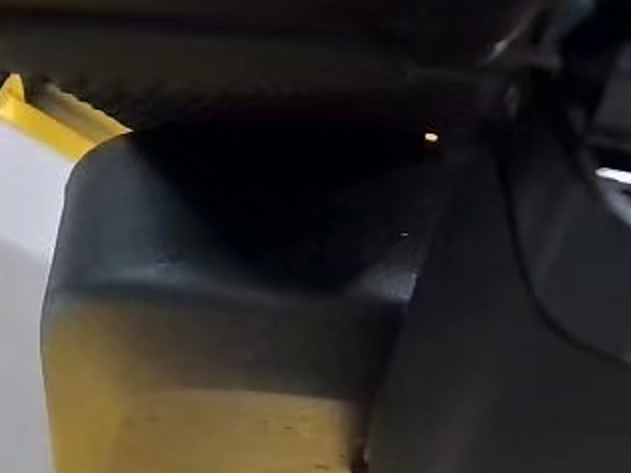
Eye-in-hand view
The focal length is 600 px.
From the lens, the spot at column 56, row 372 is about 9 centimetres away.
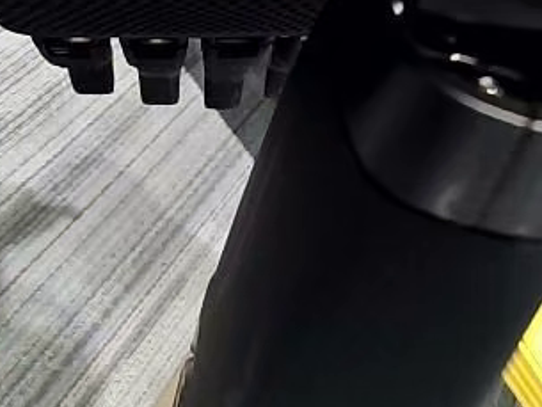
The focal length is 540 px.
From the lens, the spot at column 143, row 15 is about 8 centimetres away.
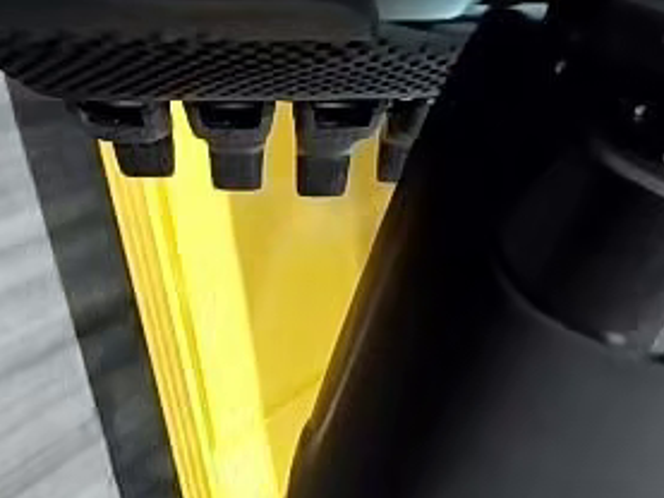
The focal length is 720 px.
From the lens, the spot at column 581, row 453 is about 6 centimetres away.
